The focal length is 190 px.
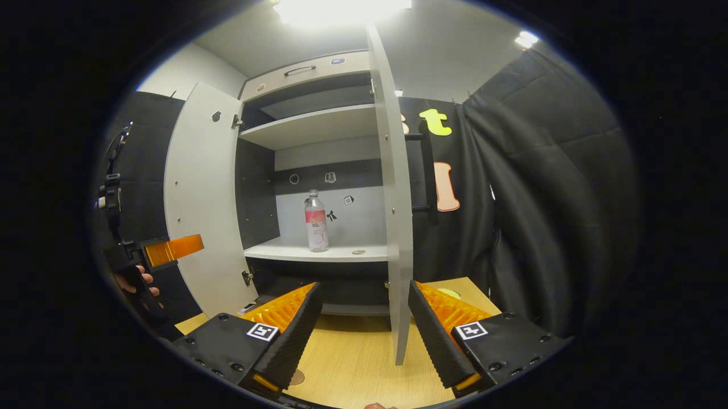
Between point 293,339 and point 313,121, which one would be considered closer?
point 293,339

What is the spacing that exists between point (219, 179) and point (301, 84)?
40.0 cm

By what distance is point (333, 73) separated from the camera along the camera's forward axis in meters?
0.382

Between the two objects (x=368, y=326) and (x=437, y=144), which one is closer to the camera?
(x=368, y=326)

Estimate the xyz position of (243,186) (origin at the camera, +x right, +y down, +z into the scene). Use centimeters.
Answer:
(-39.4, -8.4, 49.0)

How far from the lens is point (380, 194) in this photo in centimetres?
68.5

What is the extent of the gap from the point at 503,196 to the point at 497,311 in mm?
661

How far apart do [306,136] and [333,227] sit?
406 mm

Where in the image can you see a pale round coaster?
(451,293)

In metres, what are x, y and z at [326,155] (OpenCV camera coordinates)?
(-0.152, -0.235, 0.674)

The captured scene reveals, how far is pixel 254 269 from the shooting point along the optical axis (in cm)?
49.6

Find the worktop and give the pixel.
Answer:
(352, 358)

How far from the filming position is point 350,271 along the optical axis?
67.5 centimetres

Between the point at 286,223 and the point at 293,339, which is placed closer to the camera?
the point at 293,339

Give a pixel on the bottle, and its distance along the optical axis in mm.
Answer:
(316,222), 497 mm

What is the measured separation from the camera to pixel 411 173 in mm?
941

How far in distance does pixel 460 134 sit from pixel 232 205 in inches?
52.37

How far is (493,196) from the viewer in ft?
2.852

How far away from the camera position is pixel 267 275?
22.25 inches

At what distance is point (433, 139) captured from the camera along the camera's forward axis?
39.66 inches
